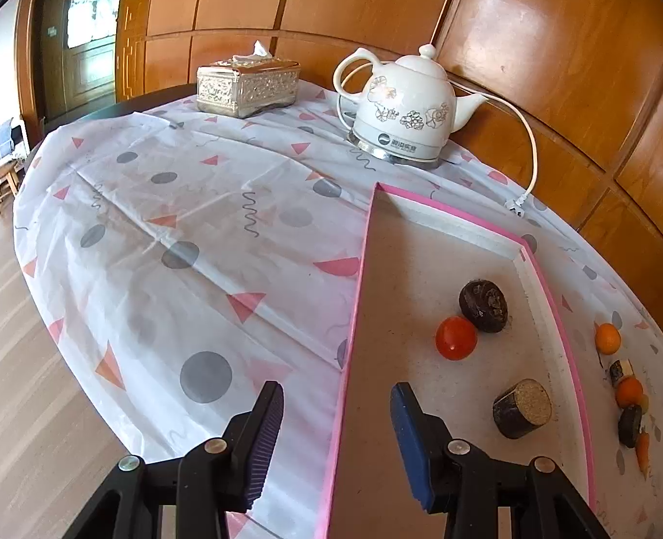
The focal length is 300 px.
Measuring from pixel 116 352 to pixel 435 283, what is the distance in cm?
24.1

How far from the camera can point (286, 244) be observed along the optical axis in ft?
0.77

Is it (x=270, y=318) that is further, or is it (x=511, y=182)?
(x=511, y=182)

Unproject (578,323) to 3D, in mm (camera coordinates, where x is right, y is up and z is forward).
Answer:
(297, -52, 265)

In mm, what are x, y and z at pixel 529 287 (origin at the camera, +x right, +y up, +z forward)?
(201, -12, 256)

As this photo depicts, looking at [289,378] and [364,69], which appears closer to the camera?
[289,378]

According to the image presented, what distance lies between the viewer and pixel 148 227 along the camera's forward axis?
0.713 feet

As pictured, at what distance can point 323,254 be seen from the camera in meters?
0.23

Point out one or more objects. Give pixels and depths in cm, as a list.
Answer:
- dark round fruit (483,306): 19.9 cm
- table (192,244): 21.3 cm
- pink-rimmed tray (434,205): 28.4 cm
- silver tissue box (248,86): 41.2 cm
- red tomato (456,339): 17.2 cm
- white kettle (400,113): 35.9 cm

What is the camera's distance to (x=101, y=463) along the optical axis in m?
0.12

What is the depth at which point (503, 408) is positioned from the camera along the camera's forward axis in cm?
14.9

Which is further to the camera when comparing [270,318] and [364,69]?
[364,69]

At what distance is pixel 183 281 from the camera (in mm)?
185

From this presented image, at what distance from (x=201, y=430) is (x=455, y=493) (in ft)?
0.41

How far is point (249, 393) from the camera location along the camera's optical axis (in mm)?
144

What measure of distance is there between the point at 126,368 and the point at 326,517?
144 millimetres

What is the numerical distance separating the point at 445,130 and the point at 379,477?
0.43 m

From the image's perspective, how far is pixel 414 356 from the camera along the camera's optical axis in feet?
0.59
